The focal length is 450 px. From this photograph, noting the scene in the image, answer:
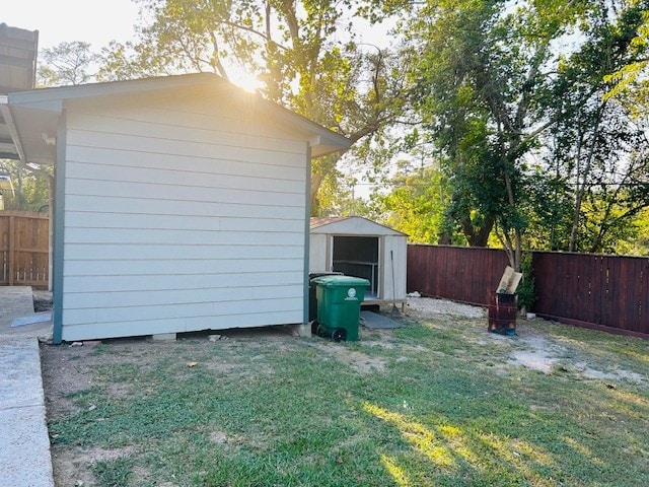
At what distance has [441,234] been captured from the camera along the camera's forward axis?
1476cm

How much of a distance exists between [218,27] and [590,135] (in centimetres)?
1035

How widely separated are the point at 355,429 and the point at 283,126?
14.2ft

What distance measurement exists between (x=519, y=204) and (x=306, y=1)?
7754 millimetres

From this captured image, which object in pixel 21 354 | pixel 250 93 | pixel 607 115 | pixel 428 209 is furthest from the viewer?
pixel 428 209

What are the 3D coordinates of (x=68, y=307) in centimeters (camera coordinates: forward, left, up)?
(500, 284, -71)

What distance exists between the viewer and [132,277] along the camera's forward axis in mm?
5328

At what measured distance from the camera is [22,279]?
10195 mm

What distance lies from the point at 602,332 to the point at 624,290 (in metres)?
0.82

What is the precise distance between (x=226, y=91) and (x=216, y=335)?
3177 millimetres

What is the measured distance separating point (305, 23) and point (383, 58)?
2415 millimetres

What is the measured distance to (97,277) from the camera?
16.8 feet

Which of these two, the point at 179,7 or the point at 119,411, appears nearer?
the point at 119,411

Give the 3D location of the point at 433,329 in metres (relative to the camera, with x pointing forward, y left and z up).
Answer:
(7.74, -1.87, -1.47)

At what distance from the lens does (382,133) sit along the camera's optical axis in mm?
14445

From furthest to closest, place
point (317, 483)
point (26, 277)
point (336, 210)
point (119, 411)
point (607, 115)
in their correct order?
point (336, 210), point (26, 277), point (607, 115), point (119, 411), point (317, 483)

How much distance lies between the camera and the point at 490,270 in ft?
35.6

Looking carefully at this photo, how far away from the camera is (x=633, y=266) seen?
777 cm

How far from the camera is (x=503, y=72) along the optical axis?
8.92 metres

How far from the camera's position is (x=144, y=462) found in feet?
8.47

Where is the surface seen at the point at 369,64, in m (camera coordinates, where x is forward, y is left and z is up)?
(13.20, -1.32, 5.24)

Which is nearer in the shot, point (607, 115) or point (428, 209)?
point (607, 115)

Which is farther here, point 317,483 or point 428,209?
point 428,209
